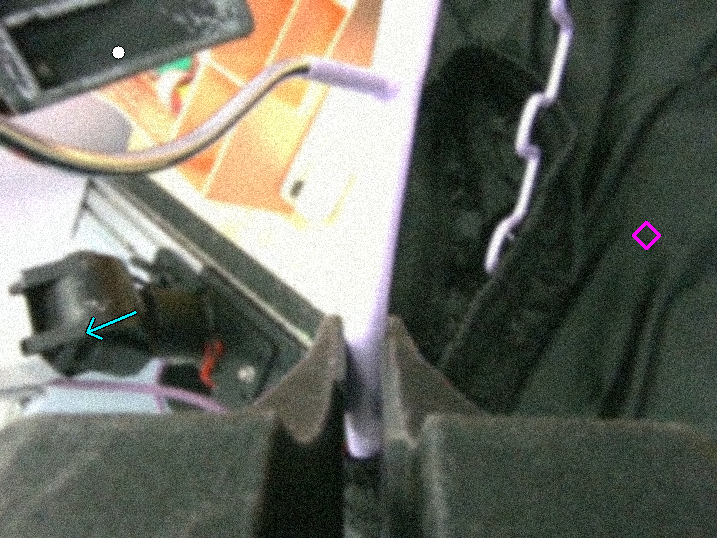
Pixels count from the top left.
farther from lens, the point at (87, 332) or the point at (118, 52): the point at (87, 332)
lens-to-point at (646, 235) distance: 254 millimeters
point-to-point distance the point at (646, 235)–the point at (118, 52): 257 millimeters
